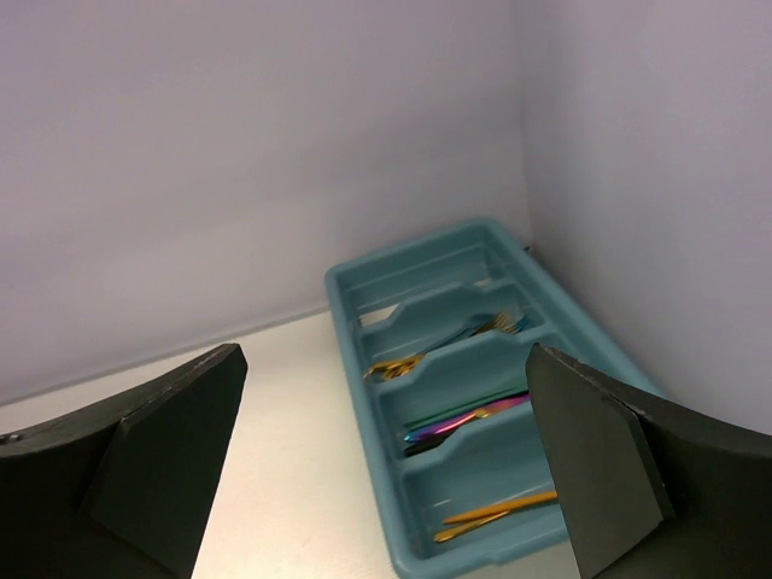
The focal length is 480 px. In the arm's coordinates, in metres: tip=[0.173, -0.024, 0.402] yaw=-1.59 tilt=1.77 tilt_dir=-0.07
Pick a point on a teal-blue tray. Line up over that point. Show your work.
Teal-blue tray: pixel (422, 489)
Where the gripper would land: below the picture
Gap right in the picture ≈ -0.048 m
Gap up in the picture ≈ 0.172 m
Picture right, in the arm's axes = (cos(yaw), sin(yaw)) = (cos(-1.59), sin(-1.59)) = (-0.019, -1.000)
Picture up, in the arm's axes = (-sin(yaw), cos(yaw)) = (1.000, -0.019)
Move = gap right × picture right + gap up × picture up = -0.048 × (-0.019, -1.000) + 0.172 × (1.000, -0.019) = (0.173, 0.045) m
Target = tip + move = (0.173, -0.024) + (0.173, 0.045) = (0.346, 0.021) m
Length of the move = √(0.173² + 0.045²) = 0.179 m
Already lined up (within 0.02 m)? 0.179 ≥ 0.02, so no
